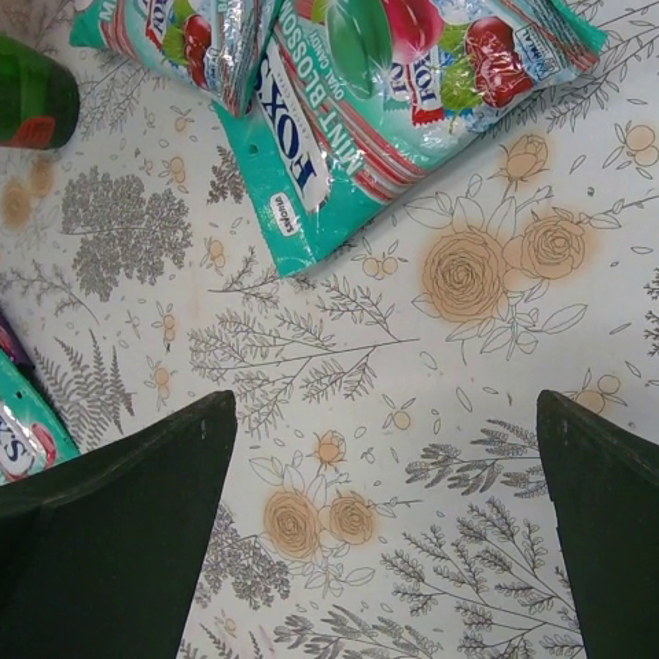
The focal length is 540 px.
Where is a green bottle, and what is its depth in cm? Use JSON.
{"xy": [14, 96], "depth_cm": 32.8}
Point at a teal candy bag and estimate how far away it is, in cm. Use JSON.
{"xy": [375, 89], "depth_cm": 22.7}
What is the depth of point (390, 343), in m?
0.266
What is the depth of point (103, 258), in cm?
36.4
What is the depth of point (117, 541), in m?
0.086
